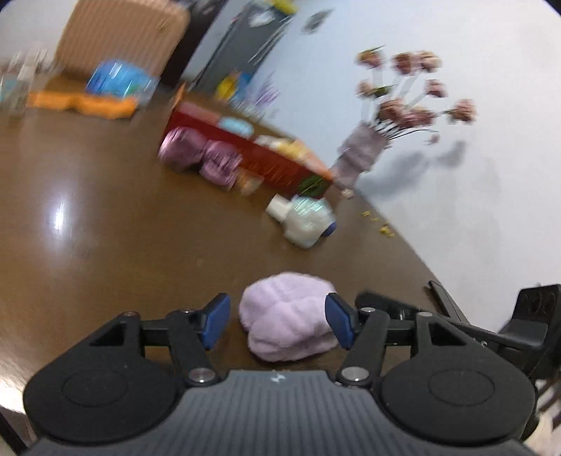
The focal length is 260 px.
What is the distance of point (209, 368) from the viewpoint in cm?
6.2

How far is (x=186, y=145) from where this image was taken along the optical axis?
316 millimetres

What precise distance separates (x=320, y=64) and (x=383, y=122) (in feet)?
4.05

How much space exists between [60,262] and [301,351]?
0.610 ft

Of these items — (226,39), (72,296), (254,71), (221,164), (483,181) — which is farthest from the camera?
(254,71)

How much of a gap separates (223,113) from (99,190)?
419 millimetres

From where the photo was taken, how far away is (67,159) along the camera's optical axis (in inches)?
8.34

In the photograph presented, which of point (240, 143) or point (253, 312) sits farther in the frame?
point (240, 143)

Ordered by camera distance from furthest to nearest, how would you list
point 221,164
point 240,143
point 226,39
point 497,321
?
1. point 226,39
2. point 497,321
3. point 240,143
4. point 221,164

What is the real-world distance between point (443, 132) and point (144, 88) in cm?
96.7

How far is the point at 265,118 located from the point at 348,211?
1.73 meters

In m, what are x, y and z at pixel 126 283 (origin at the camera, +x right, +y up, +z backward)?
(-0.110, -0.036, -0.164)

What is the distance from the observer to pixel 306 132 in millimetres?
1563

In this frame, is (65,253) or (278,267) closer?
(65,253)

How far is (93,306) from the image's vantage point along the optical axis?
13.4 cm

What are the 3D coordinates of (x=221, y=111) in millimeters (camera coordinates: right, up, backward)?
(-135, 284, -551)

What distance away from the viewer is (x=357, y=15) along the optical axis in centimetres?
137.6

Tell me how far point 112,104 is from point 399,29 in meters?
1.51

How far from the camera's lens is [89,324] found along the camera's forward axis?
122 millimetres

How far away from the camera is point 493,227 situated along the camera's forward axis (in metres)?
0.60

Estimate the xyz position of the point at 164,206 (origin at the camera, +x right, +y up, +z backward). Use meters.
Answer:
(-0.122, 0.030, -0.259)

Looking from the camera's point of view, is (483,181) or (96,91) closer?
(96,91)

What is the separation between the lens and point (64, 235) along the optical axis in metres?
0.15
